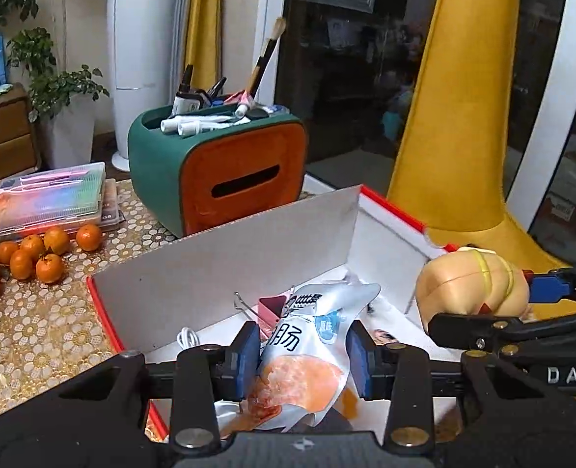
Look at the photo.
Looking at this photo, would you say the spot at pixel (75, 388) is nearer to the camera than the spot at pixel (265, 239)?
A: No
B: Yes
B

What depth does the camera see the spot at pixel (485, 321) at?
A: 294 mm
B: 207 mm
C: 146 mm
C

So how far away from us is the spot at pixel (0, 120) in this picture?
A: 579 mm
B: 1046 mm
C: 321 mm
D: 1889 mm
B

